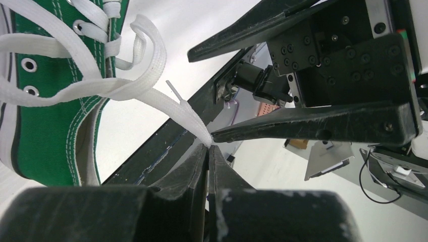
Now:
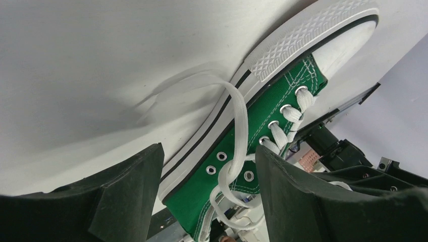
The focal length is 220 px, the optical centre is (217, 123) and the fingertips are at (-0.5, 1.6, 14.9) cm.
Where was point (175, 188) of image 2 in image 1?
[14, 144]
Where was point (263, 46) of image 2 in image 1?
out of view
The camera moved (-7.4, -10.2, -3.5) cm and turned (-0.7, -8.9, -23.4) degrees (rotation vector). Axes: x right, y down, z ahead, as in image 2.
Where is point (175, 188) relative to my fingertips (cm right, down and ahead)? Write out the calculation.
Same point in image 1: (14, 144)
Lens distortion: small
Corrected for the turn = (14, 144) rotated by (0.7, 8.9, 23.4) degrees = (77, 73)
Shift in y = 73 − 188 = -115 px
Pixels from centre = 73 − 123 = -50 px
Depth = (focal length × move down − pixels from centre × move ahead) / shift = (220 × (-10.2) − (-50) × (-3.5)) / (-115) = (-2244 − 175) / (-115) = -2419 / (-115) = 21.0 cm
Right of the camera = (x − centre x) × depth / focal length = (175 − 217) × 21.0 / 220 = -4.0 cm
Down from the camera = (y − centre y) × depth / focal length = (188 − 123) × 21.0 / 220 = 6.2 cm
Offset = (right, down, depth) − fingertips = (-4.0, 6.2, 21.0) − (-0.5, 1.6, 14.9) = (-3.5, 4.6, 6.1) cm
If I closed now, would that point be between the fingertips? no
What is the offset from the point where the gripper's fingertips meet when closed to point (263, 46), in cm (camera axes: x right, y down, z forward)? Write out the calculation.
Same point in image 1: out of view, so can't triangulate
Depth ≈ 15.1 cm
Right of the camera = (x − centre x) × depth / focal length = (263 − 217) × 15.1 / 220 = 3.2 cm
Down from the camera = (y − centre y) × depth / focal length = (46 − 123) × 15.1 / 220 = -5.3 cm
Offset = (right, down, depth) − fingertips = (3.2, -5.3, 15.1) − (-0.5, 1.6, 14.9) = (3.7, -6.9, 0.2) cm
If I closed now, would that point be between the fingertips? no
